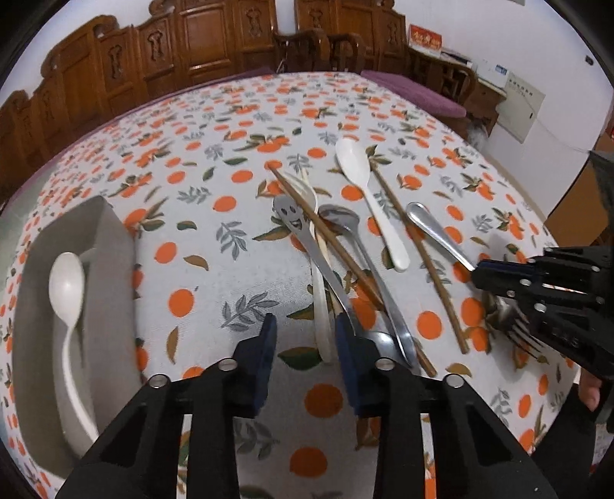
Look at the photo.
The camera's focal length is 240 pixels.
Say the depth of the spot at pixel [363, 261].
171 mm.
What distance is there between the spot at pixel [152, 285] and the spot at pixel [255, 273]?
84 mm.
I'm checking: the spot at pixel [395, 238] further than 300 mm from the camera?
Nope.
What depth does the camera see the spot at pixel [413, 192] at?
217 mm.
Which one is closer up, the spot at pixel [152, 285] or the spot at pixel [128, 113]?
The spot at pixel [152, 285].
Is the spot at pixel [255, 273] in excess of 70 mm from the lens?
Yep.
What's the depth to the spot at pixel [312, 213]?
184 mm.
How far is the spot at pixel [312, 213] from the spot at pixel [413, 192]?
114 mm.
